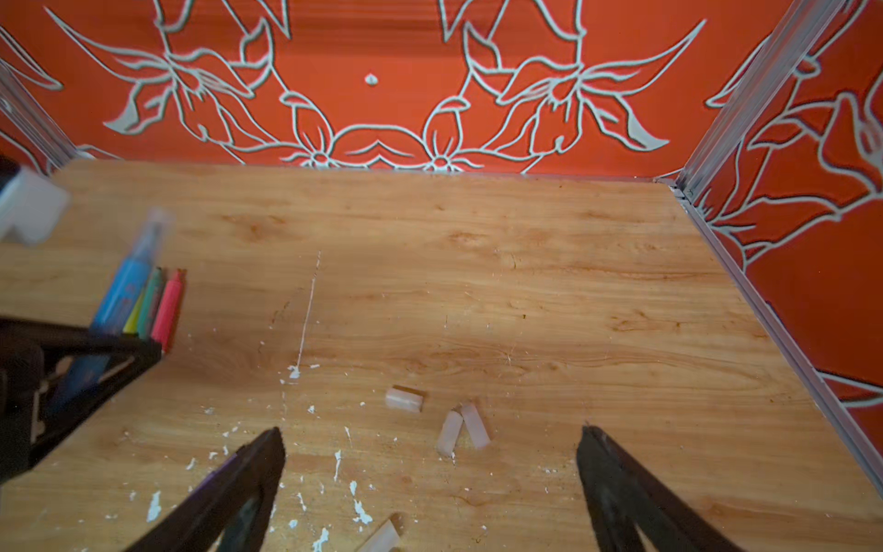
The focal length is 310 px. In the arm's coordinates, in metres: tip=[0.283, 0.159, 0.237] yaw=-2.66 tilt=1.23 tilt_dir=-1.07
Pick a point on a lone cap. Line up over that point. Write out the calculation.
Lone cap: pixel (404, 399)
Going straight down, the gripper lands at: (444, 528)
Error right in the image ~ -0.036 m
Error up in the image ~ 0.092 m
Image right, in the arm's axes = (cos(yaw), sin(yaw)) = (cos(-2.66), sin(-2.66)) = (-0.886, -0.463)
Image up, in the arm's axes = (-sin(yaw), cos(yaw)) = (0.463, -0.886)
Move = error right * image right + error up * image up = -0.036 * (-0.886, -0.463) + 0.092 * (0.463, -0.886) = (0.074, -0.065) m
Target = tip + move = (0.283, 0.159) + (0.074, -0.065) = (0.357, 0.094) m
Length of the move = sqrt(0.074**2 + (-0.065)**2) = 0.098 m
Lined up to begin with (within 0.02 m)? 0.098 >= 0.02, so no
